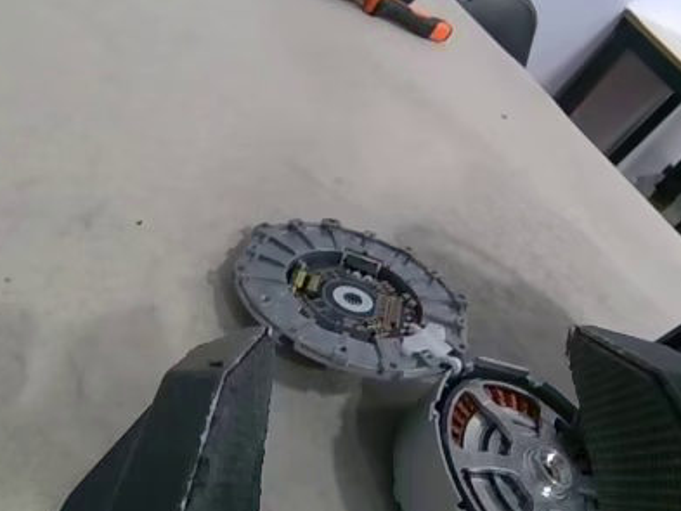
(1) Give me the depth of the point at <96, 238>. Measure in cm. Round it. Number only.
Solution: 18
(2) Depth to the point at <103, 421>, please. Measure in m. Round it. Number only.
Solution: 0.14
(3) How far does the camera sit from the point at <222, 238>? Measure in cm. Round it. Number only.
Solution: 20
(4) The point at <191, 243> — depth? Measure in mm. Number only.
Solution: 192
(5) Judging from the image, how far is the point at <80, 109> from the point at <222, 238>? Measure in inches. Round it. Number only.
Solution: 2
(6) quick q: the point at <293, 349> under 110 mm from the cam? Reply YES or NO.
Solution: NO
